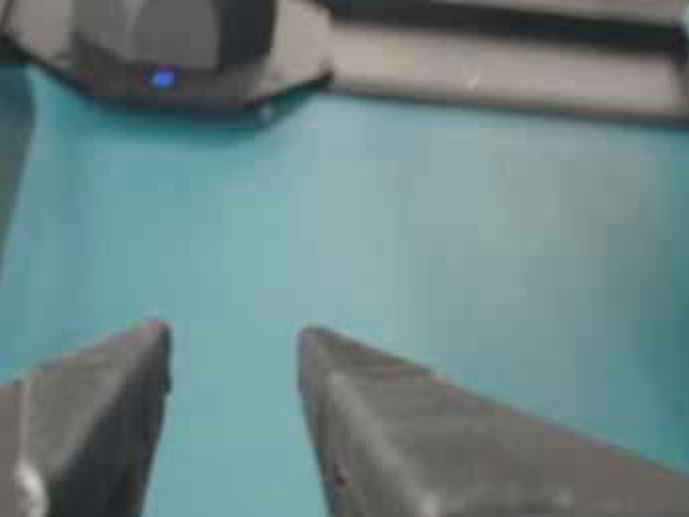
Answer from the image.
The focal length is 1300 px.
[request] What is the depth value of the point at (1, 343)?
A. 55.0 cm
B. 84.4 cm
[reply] A
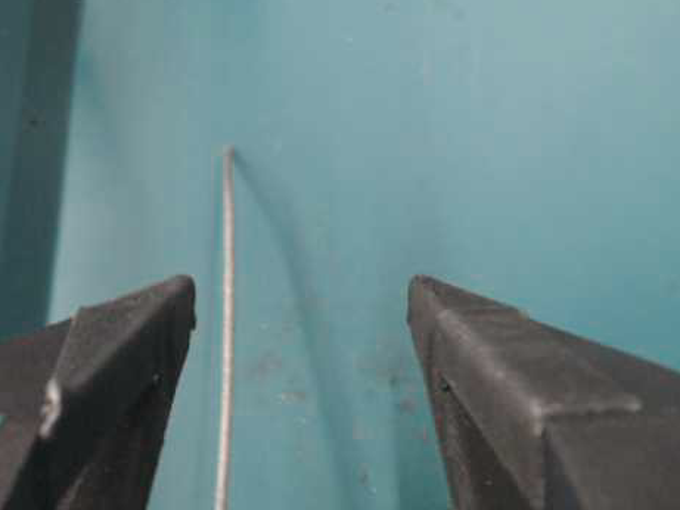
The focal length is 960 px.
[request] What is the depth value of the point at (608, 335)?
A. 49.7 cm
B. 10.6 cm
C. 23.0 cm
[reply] C
